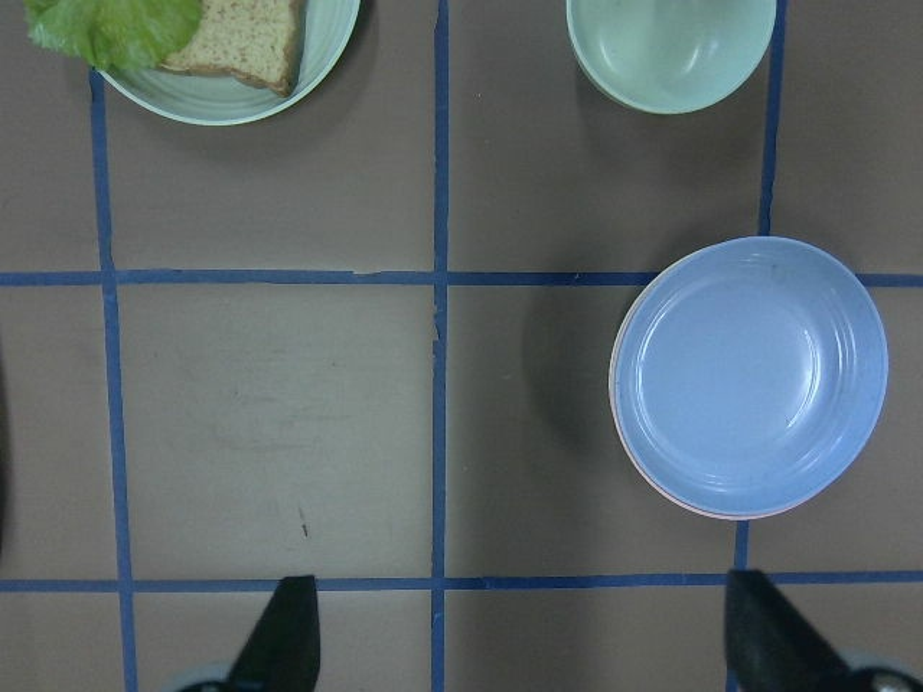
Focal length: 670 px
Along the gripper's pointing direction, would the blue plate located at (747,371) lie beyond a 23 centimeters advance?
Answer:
yep
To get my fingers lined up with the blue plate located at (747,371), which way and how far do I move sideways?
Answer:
Close to 19.9 centimeters to the right.
